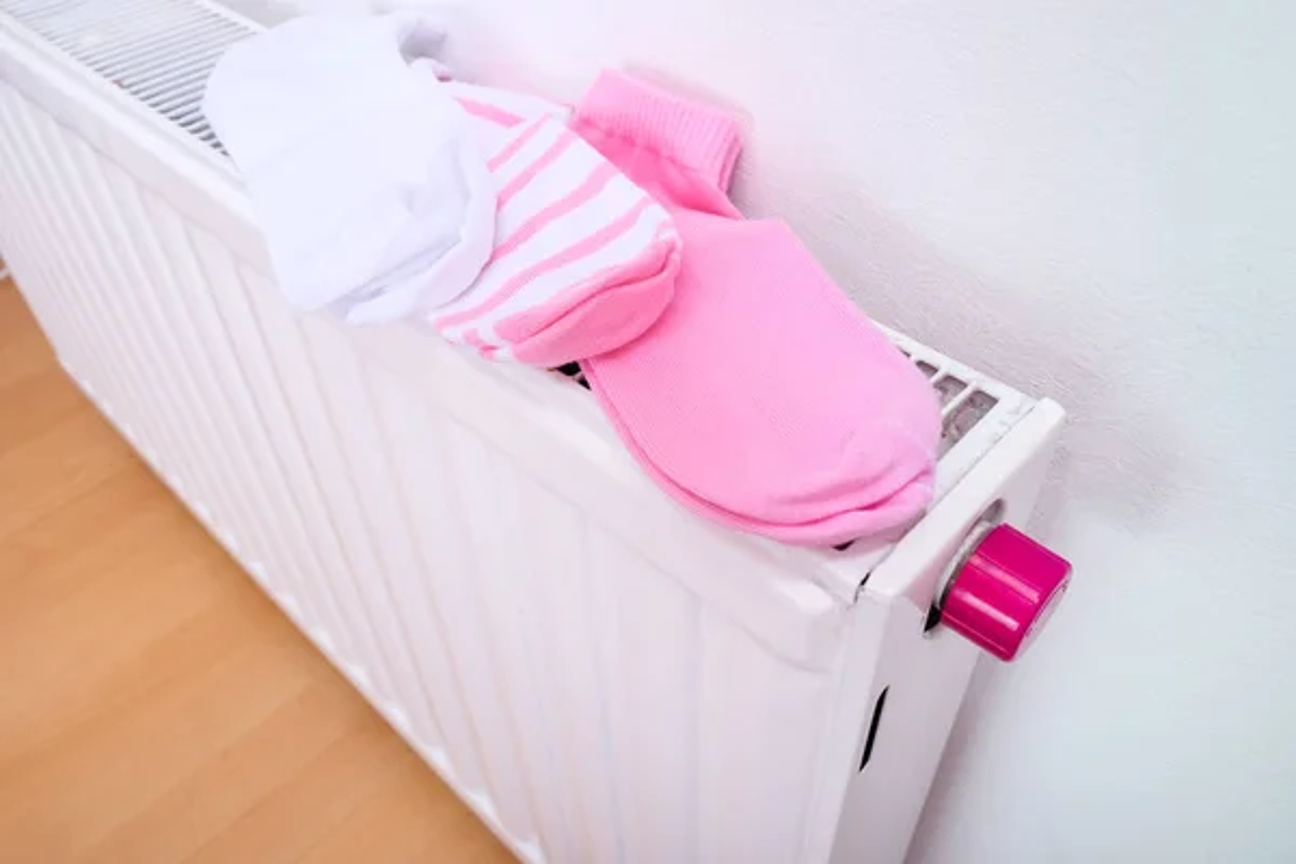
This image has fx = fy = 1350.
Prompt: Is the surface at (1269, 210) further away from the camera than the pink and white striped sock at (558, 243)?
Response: no

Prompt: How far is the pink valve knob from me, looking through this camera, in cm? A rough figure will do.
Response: about 44 cm

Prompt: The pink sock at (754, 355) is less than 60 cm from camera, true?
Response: yes

